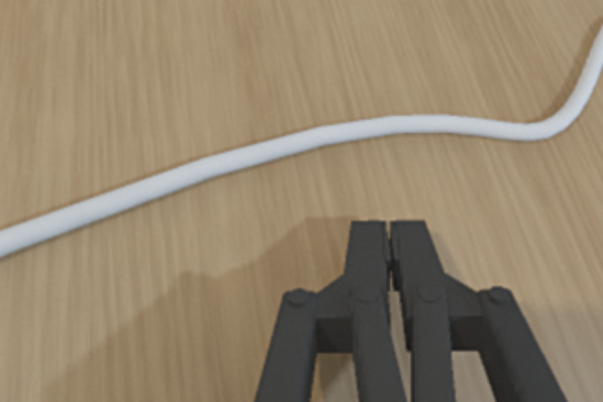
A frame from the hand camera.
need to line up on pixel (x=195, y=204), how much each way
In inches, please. left: 2.1 in, up: 0.2 in
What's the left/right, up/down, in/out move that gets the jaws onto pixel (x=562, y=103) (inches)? right: 2.8 in, up: 0.4 in, forward: 2.6 in
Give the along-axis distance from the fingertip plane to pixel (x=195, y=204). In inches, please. 0.3 in
